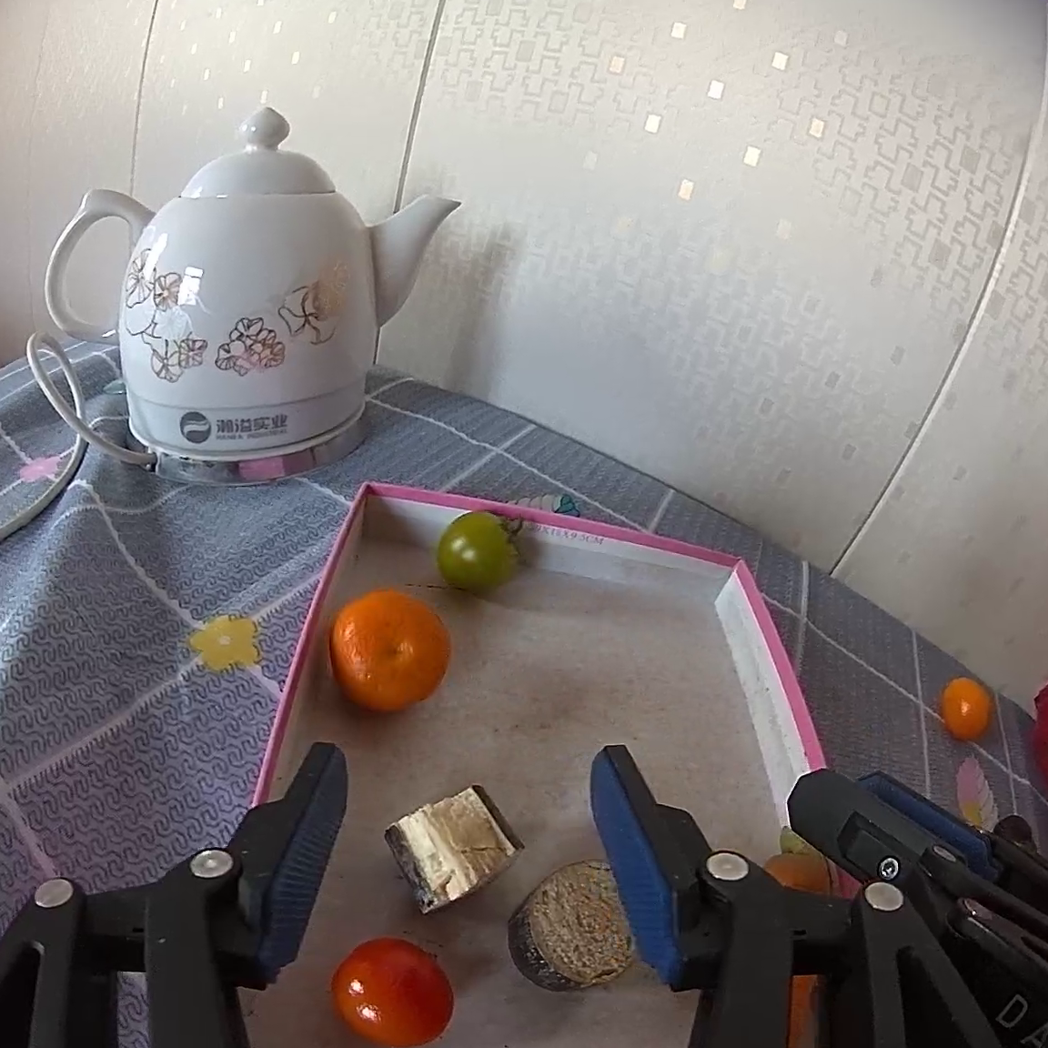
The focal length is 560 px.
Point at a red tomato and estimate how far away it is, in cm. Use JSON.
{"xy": [392, 990], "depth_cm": 10.7}
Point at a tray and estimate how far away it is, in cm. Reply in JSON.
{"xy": [640, 640], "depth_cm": 24.0}
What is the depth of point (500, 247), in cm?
32.2
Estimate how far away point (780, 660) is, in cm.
21.0
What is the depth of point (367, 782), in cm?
17.1
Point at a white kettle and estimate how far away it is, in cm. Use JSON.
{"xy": [261, 291], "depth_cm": 21.2}
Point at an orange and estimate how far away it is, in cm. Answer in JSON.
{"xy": [387, 640], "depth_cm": 17.6}
